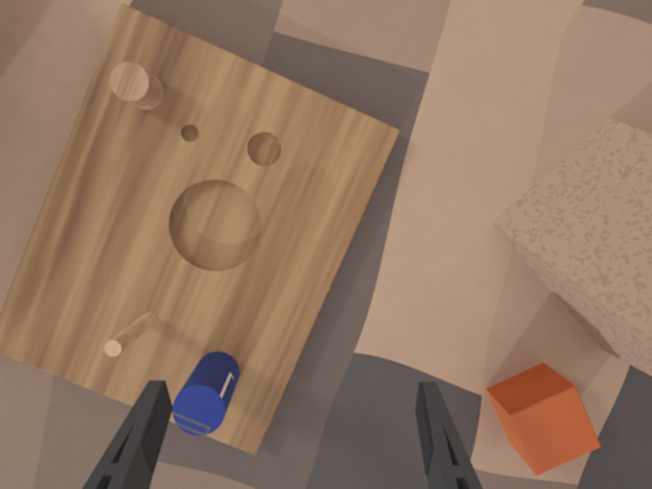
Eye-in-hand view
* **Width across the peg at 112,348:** 5 mm
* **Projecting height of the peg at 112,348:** 37 mm
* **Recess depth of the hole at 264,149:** 4 mm
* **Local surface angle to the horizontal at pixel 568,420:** 0 degrees
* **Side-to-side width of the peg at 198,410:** 17 mm
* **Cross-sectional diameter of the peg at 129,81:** 13 mm
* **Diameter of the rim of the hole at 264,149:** 13 mm
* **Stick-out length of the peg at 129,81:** 18 mm
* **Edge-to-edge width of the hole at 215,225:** 35 mm
